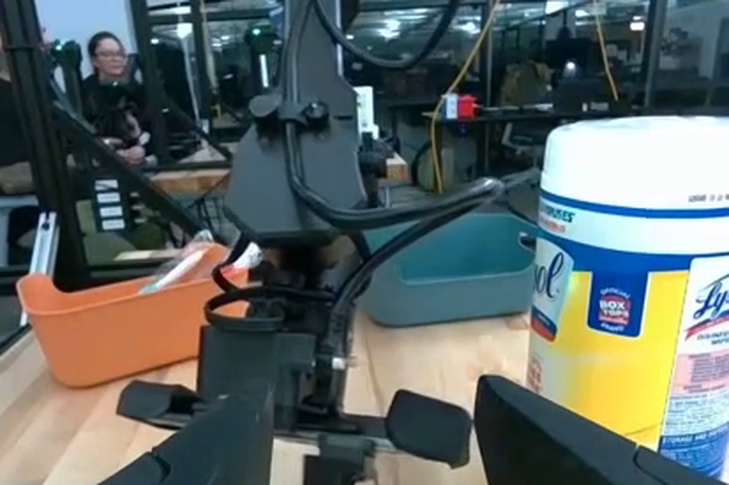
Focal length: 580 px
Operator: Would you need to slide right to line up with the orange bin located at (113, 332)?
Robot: No
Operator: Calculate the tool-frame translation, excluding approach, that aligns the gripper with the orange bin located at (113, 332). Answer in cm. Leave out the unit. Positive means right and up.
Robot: -20.5, -13.4
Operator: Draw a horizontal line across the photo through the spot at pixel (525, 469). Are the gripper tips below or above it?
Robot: Above
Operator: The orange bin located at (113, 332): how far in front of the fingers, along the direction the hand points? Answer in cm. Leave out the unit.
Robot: 36.8
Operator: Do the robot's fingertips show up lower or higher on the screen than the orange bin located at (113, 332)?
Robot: Lower
